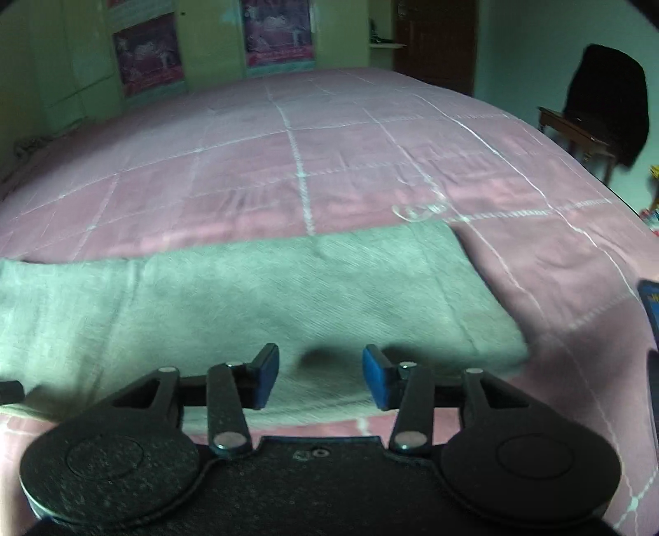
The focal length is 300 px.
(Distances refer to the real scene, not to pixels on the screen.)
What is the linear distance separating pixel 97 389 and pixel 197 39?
6.200ft

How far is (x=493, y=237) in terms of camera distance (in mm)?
246

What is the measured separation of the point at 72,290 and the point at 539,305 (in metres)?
0.412

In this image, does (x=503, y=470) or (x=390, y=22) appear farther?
(x=390, y=22)

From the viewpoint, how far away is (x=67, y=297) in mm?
228

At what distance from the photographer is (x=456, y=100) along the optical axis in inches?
23.06

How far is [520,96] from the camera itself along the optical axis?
165.6cm

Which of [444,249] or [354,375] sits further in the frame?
[444,249]

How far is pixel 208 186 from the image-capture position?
0.363m

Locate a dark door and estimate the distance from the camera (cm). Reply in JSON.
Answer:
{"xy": [436, 41], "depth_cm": 175.6}

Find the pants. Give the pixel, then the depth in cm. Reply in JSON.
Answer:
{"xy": [264, 300], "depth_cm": 20.3}

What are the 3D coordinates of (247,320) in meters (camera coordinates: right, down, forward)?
(-0.047, 0.028, 0.193)

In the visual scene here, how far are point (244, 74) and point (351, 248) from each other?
1789 millimetres

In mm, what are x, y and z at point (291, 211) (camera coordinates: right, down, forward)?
(-29, -65, 301)

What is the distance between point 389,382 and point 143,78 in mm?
2048

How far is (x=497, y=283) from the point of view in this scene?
204mm

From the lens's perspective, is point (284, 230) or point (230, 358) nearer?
point (230, 358)

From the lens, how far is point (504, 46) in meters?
1.567

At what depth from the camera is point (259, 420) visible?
0.485 feet

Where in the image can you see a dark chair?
[597,106]
